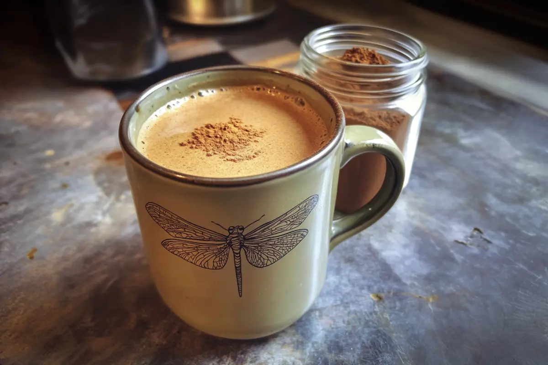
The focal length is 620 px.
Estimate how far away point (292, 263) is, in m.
0.248
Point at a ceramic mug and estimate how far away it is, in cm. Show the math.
Location: (249, 246)
Endpoints: (163, 298), (343, 114)
Span in pixels = sqrt((343 - 163)^2 + (298 - 114)^2) = 257 px
Physical span ≈ 10.2 cm
Distance = focal length * physical span / span in pixels = 620 * 10.2 / 257 = 24.6 cm
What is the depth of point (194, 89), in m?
0.282
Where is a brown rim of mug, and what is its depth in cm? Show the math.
Location: (230, 180)
Endpoints: (120, 139), (343, 128)
Span in pixels = sqrt((343 - 120)^2 + (139 - 128)^2) = 223 px
Physical span ≈ 8.2 cm
Distance = focal length * physical span / span in pixels = 620 * 8.2 / 223 = 22.8 cm
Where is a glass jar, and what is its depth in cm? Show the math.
Location: (370, 96)
Endpoints: (360, 25), (377, 191)
Span in pixels = sqrt((377 - 360)^2 + (191 - 25)^2) = 167 px
Physical span ≈ 8.9 cm
Distance = focal length * physical span / span in pixels = 620 * 8.9 / 167 = 33.0 cm
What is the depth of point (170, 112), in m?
0.278
